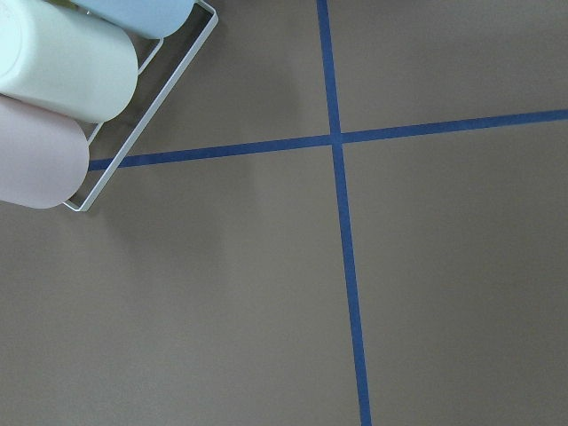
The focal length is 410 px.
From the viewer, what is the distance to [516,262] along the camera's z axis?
38.8 cm

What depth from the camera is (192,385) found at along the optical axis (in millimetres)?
395

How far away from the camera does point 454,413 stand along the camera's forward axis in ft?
1.278

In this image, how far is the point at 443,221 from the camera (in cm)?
39.0

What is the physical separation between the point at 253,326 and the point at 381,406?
0.468 feet

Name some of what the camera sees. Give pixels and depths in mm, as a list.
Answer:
- cup rack [150, 114]: 392 mm

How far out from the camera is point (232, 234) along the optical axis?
0.395 metres

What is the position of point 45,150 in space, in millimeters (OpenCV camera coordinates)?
(-160, -44, 276)

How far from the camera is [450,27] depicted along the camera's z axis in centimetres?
38.9

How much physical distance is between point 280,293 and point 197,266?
84mm

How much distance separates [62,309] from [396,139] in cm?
35.9

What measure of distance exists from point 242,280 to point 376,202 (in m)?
0.147

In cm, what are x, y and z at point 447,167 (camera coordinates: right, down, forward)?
(15.4, -4.5, 39.0)

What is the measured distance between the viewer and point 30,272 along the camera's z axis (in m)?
0.399

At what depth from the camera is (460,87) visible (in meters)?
0.389
